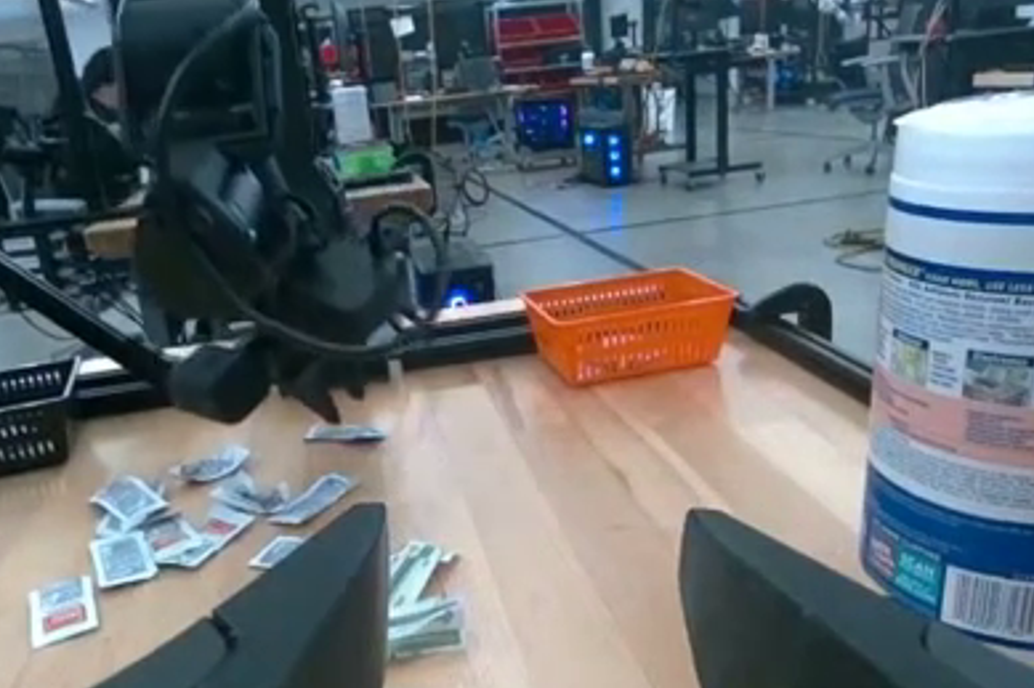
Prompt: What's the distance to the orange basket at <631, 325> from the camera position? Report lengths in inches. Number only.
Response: 26.7

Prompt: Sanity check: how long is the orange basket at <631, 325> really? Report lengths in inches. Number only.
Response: 6.3

